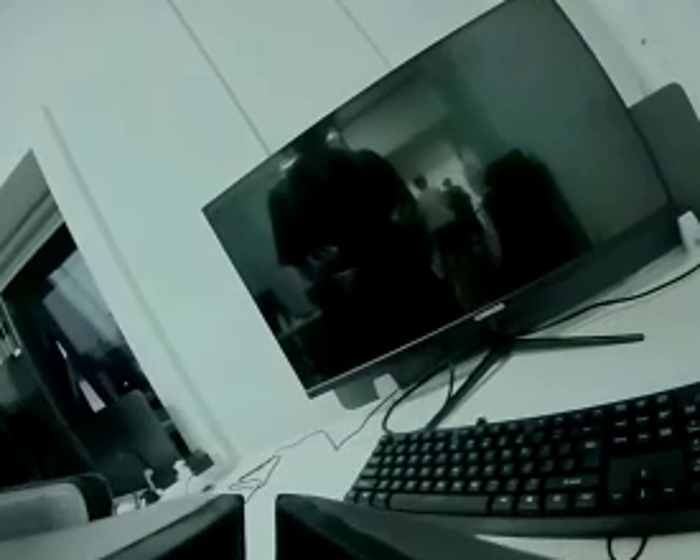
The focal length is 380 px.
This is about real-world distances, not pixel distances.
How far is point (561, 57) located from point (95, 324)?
4.824ft

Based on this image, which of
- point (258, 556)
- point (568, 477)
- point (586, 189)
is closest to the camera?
point (568, 477)

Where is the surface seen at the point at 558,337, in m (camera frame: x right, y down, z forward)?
(0.317, 0.081, 0.569)

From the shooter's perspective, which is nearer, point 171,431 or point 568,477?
point 568,477

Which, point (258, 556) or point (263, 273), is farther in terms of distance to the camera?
point (263, 273)

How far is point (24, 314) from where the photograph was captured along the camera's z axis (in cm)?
122.5

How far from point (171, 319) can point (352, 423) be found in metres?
0.512

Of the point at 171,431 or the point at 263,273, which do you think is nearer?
the point at 263,273

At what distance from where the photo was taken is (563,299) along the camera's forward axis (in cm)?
63.9

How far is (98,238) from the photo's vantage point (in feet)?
2.845

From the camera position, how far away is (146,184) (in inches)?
33.36

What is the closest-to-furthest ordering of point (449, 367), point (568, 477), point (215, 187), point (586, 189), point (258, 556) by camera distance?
1. point (568, 477)
2. point (258, 556)
3. point (586, 189)
4. point (449, 367)
5. point (215, 187)

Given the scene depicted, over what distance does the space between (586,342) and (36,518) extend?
24.62 inches

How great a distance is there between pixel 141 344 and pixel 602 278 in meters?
0.997

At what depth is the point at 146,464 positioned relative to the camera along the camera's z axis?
2.620 feet

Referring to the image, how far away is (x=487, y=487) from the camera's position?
1.113 feet

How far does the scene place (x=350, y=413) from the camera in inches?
29.66

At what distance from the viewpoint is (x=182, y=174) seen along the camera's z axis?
834 mm

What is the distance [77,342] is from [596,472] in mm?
1557

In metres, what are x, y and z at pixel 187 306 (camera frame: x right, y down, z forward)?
(-0.389, 0.062, 0.868)

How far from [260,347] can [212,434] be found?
281mm

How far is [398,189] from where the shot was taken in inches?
21.81

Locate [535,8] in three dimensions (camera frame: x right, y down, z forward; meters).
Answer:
(0.274, -0.375, 0.483)
